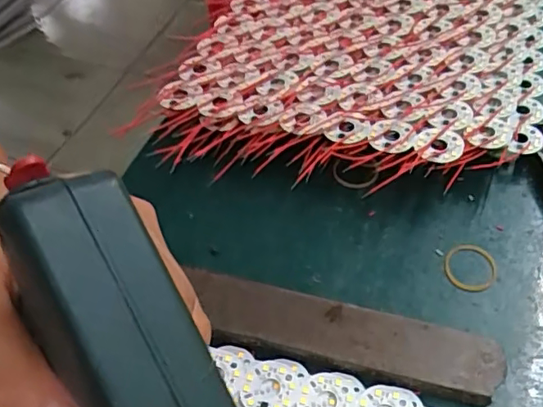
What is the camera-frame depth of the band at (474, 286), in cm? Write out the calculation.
Opposite edges: (443, 268), (496, 268)
Actual span across the view ≈ 3.3 cm
Span in pixels = 496 − 443 = 53 px
Focal length ≈ 560 px
Distance from the camera = focal length × actual span ÷ span in pixels = 560 × 3.3 ÷ 53 = 34.9 cm
